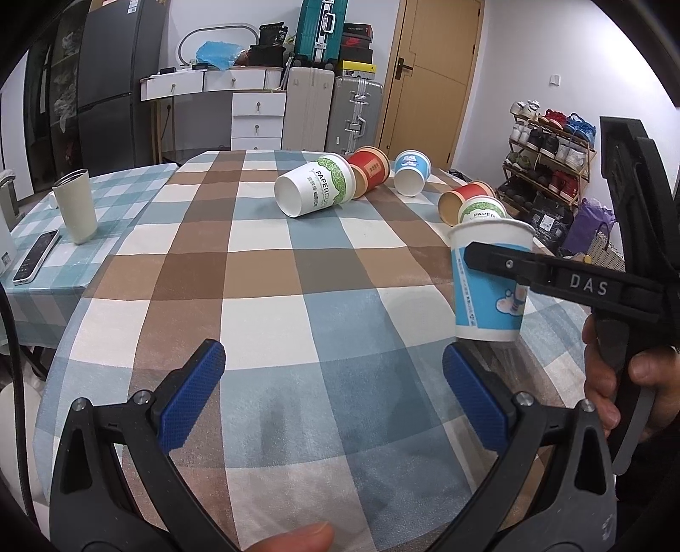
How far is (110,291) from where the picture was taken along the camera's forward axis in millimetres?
172

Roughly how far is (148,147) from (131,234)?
6.126 feet

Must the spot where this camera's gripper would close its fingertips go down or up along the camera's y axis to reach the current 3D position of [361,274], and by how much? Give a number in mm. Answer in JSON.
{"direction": "up", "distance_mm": 27}

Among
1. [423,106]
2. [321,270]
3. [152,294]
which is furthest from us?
[423,106]

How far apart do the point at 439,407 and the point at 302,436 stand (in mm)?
91

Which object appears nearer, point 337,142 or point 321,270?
point 321,270

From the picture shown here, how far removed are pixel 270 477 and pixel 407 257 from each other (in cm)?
24.7

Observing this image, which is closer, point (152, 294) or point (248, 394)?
point (248, 394)

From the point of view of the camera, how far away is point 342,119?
5.164ft

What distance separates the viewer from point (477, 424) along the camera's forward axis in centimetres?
7.0

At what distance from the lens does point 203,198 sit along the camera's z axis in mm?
331

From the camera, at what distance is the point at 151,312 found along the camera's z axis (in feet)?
0.553

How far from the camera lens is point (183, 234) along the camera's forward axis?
0.843ft

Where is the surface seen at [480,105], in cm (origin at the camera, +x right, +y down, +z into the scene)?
(149.7, -165.3, 198.0)

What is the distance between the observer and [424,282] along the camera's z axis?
25.1 centimetres

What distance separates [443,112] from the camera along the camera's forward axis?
2.126 metres

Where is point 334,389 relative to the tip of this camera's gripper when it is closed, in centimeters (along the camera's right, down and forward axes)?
(0.1, 4.2, 2.1)

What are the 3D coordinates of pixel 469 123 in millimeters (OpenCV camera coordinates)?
(1436, -1512, 2189)

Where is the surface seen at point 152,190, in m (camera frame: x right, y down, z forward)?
(-0.459, -0.192, 0.526)

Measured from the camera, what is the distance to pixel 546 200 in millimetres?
1247

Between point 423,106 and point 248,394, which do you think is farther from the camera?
point 423,106

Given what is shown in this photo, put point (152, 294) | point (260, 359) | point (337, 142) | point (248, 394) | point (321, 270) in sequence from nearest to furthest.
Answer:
point (248, 394) < point (260, 359) < point (152, 294) < point (321, 270) < point (337, 142)

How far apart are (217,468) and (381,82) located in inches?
99.02

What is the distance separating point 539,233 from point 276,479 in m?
1.745

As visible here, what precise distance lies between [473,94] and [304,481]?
307.7cm

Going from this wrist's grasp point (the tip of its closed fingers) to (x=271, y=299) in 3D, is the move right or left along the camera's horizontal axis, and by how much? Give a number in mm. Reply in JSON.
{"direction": "left", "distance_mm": 49}

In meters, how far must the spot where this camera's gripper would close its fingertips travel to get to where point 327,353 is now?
0.049
